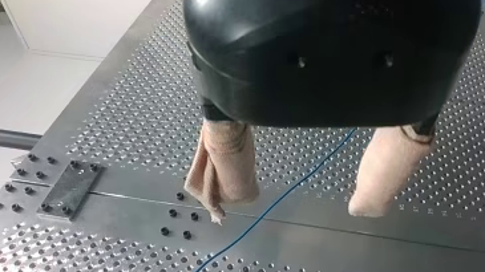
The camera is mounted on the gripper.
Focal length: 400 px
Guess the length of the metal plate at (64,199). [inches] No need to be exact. Approximately 4 inches.
